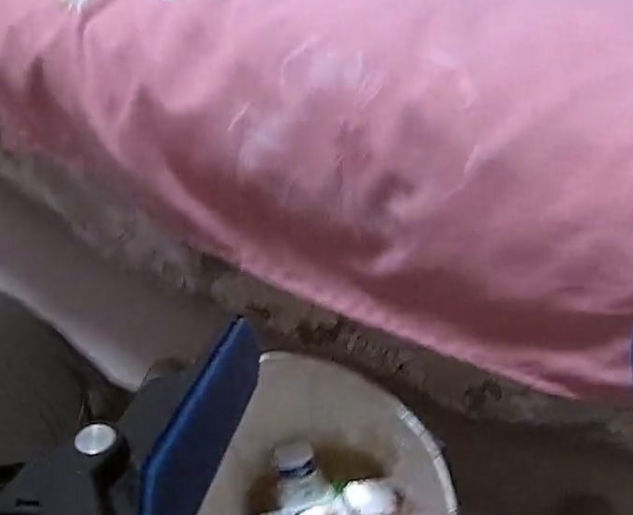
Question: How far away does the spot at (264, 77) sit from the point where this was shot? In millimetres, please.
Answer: Maybe 355 millimetres.

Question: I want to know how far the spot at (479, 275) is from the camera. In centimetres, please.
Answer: 32.9 centimetres or so.

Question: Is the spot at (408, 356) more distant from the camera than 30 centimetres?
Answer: yes

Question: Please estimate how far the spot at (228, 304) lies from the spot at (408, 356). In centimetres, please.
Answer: Estimated: 18.1 centimetres.

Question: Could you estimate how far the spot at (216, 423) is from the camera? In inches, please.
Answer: That's 4.0 inches.

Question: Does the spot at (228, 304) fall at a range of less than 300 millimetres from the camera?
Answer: no

